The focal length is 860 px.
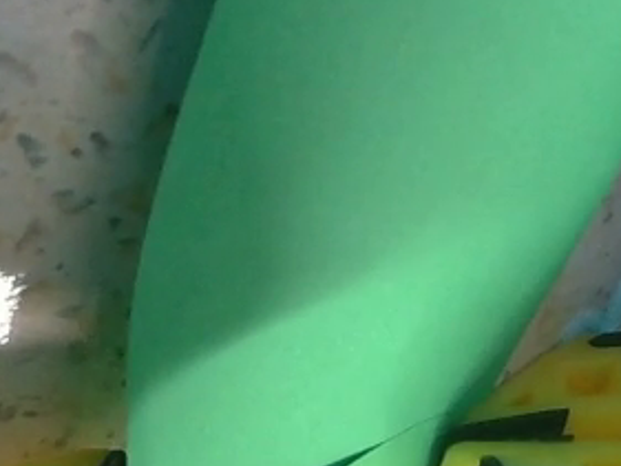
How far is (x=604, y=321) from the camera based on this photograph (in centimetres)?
18.8

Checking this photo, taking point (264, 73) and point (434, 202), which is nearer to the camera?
point (264, 73)

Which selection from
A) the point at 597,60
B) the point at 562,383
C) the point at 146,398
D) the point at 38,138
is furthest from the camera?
the point at 562,383

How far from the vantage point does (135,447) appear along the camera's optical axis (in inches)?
3.98

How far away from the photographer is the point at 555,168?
0.134 m

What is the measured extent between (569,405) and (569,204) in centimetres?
3.9

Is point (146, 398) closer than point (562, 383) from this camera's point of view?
Yes

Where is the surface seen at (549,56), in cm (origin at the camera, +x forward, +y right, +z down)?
(12.0, 3.3, -2.5)

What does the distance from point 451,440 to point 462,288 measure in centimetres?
3.6

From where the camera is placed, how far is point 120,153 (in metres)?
0.085

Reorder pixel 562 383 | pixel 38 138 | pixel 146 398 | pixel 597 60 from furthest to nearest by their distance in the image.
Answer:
pixel 562 383
pixel 597 60
pixel 146 398
pixel 38 138

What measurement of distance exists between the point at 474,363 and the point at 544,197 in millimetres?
32

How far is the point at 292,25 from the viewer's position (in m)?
0.090

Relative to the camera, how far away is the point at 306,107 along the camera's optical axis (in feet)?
0.313

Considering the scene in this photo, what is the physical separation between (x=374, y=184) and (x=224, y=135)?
0.025m

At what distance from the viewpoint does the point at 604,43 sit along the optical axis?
0.127m

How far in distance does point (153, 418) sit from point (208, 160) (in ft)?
0.105

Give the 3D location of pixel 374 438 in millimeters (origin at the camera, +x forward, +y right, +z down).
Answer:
(135, 10, 32)

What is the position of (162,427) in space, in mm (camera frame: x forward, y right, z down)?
(103, -18, 23)

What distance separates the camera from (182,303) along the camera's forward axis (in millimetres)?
97

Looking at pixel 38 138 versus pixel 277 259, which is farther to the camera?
pixel 277 259

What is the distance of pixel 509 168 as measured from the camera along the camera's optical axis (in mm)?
126
